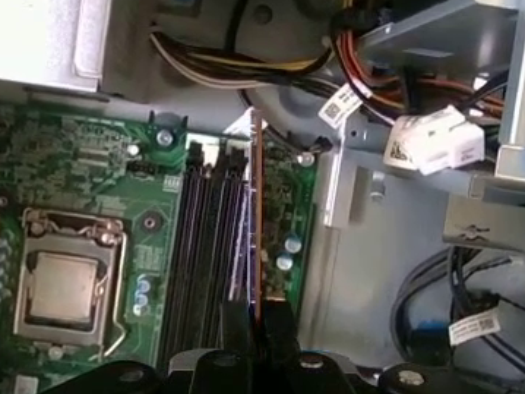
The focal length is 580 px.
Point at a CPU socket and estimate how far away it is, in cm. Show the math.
Position in the image: (73, 252)
Edges: (67, 345), (78, 213)
Apparent size = √((78 - 67)² + (345 - 213)²) = 132 px
Actual size ≈ 6.7 cm
Depth = focal length · actual size / apparent size = 580 · 6.7 / 132 = 29.4 cm
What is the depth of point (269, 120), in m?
0.304
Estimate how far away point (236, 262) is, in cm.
29.0
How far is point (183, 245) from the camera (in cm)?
29.0
